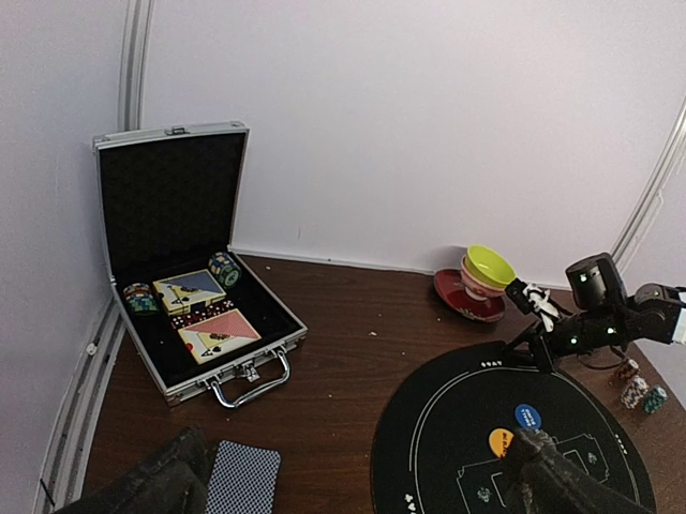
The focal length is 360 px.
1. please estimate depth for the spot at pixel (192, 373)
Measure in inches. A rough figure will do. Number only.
14
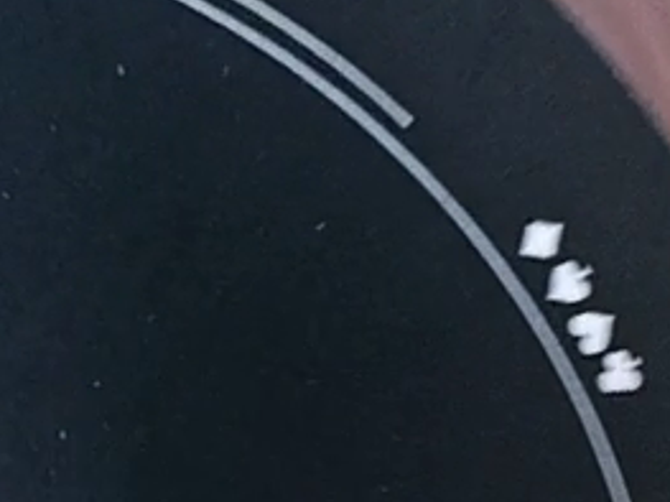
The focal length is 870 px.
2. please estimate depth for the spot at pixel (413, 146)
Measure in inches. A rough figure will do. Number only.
7
